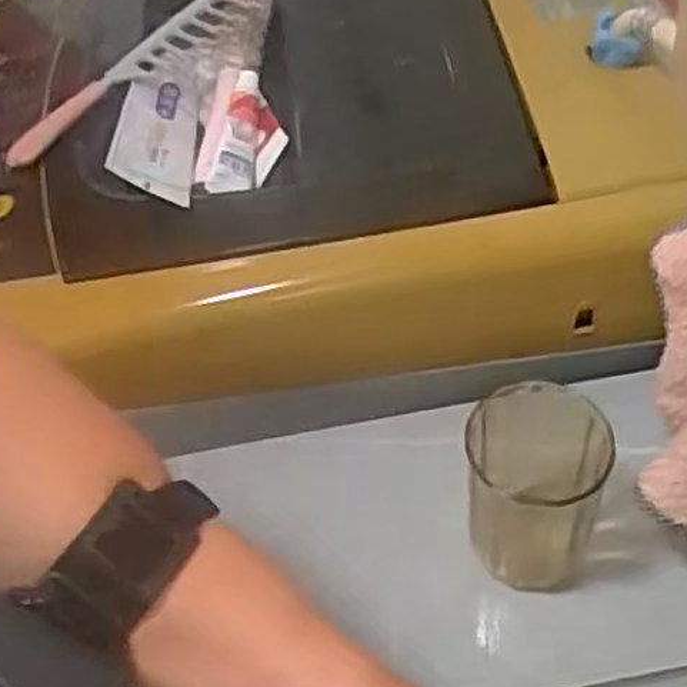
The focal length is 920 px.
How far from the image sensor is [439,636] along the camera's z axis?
1.626ft

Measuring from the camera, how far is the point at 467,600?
0.510 m

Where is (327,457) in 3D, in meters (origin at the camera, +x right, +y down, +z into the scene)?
(-0.010, 0.071, 0.581)

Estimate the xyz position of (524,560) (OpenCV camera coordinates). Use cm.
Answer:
(10.2, 12.2, 52.8)

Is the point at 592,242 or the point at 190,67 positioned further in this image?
the point at 190,67

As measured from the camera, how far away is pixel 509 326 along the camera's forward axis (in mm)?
606

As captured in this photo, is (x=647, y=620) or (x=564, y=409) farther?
(x=564, y=409)

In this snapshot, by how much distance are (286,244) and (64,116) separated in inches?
8.17

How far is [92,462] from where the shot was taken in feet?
1.112

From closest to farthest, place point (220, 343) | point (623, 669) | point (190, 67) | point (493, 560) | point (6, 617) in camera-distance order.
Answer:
1. point (6, 617)
2. point (623, 669)
3. point (493, 560)
4. point (220, 343)
5. point (190, 67)

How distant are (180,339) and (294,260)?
0.294 ft

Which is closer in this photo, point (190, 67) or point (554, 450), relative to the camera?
point (554, 450)

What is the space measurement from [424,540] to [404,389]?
10.6cm

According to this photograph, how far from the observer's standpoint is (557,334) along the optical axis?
0.605 m

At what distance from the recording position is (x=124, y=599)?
12.84 inches

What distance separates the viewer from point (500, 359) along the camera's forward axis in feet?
2.030

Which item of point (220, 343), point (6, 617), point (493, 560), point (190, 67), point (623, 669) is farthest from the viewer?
point (190, 67)

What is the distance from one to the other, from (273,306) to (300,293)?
0.065ft

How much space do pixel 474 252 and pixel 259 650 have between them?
0.311 m

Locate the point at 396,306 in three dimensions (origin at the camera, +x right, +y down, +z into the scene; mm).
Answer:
(34, -24, 584)

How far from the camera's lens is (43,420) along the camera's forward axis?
1.108 ft

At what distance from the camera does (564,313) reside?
0.589 m

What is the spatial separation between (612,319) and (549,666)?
221mm
